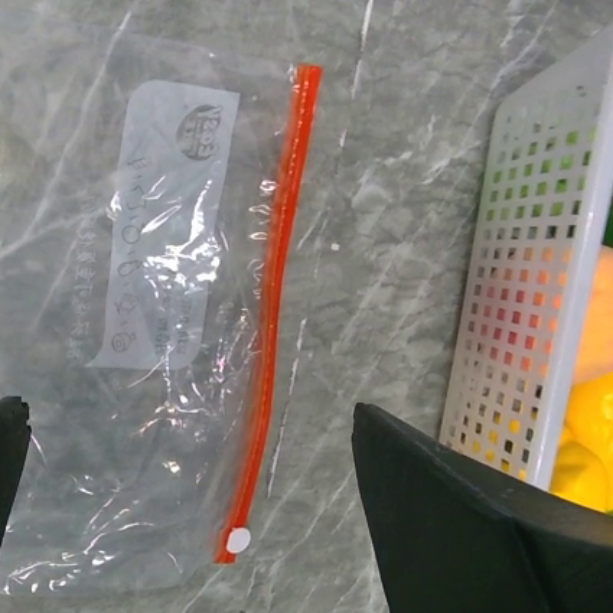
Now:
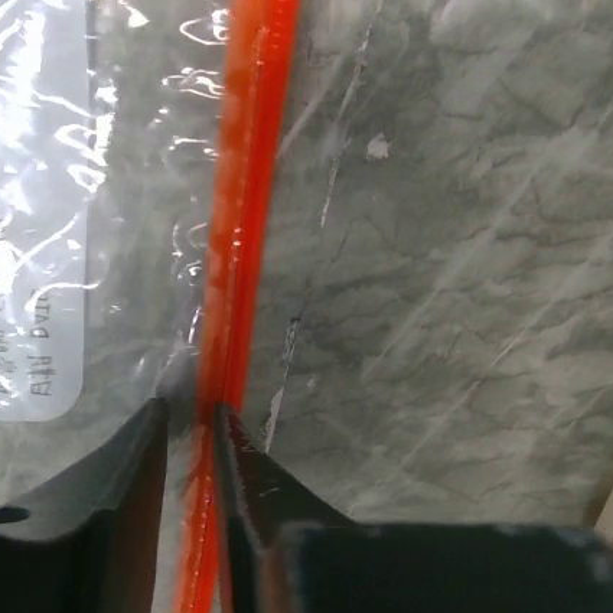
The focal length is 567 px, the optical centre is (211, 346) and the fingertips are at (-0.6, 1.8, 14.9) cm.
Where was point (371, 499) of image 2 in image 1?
[338, 423]
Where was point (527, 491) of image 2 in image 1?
[408, 416]
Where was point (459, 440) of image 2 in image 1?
[375, 386]
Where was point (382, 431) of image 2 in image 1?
[342, 382]
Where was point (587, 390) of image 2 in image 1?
[426, 359]
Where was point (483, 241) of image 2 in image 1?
[377, 287]
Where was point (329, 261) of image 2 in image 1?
[317, 294]
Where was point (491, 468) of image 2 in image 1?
[391, 402]
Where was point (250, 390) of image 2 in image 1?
[283, 358]
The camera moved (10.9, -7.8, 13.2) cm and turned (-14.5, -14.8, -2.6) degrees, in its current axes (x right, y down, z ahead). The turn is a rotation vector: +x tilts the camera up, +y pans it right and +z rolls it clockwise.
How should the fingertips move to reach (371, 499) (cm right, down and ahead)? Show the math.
In image 1: (338, 423)
Lens distortion: small
Corrected for the turn = (338, 423) rotated by (14.5, 14.8, 2.6) degrees = (504, 288)
Shift in y = 288 − 499 = -211 px
Pixels from centre = 288 − 346 = -58 px
Depth = (focal length × move down − pixels from centre × move ahead) ÷ shift = (567 × (-7.8) − (-58) × 13.2) ÷ (-211) = (-4422.6 − (-765.6)) ÷ (-211) = -3657 ÷ (-211) = 17.3 cm
Right of the camera = (x − centre x) × depth ÷ focal length = (371 − 211) × 17.3 ÷ 567 = 4.9 cm
Down from the camera = (y − centre y) × depth ÷ focal length = (499 − 346) × 17.3 ÷ 567 = 4.7 cm
From the fingertips = (right, down, depth) − fingertips = (4.9, 4.7, 17.3) − (-0.6, 1.8, 14.9) = (5.5, 2.9, 2.4) cm
Between the fingers? no
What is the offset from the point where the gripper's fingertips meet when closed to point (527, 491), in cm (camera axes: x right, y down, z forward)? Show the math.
In image 1: (408, 416)
Lens distortion: small
Corrected for the turn = (408, 416) rotated by (14.5, 14.8, 2.6) degrees = (592, 284)
Shift in y = 284 − 491 = -207 px
Pixels from centre = 284 − 346 = -62 px
Depth = (focal length × move down − pixels from centre × move ahead) ÷ shift = (567 × (-7.8) − (-62) × 13.2) ÷ (-207) = (-4422.6 − (-818.4)) ÷ (-207) = -3604.2 ÷ (-207) = 17.4 cm
Right of the camera = (x − centre x) × depth ÷ focal length = (527 − 211) × 17.4 ÷ 567 = 9.7 cm
Down from the camera = (y − centre y) × depth ÷ focal length = (491 − 346) × 17.4 ÷ 567 = 4.4 cm
From the fingertips = (right, down, depth) − fingertips = (9.7, 4.4, 17.4) − (-0.6, 1.8, 14.9) = (10.3, 2.6, 2.5) cm
Between the fingers? no
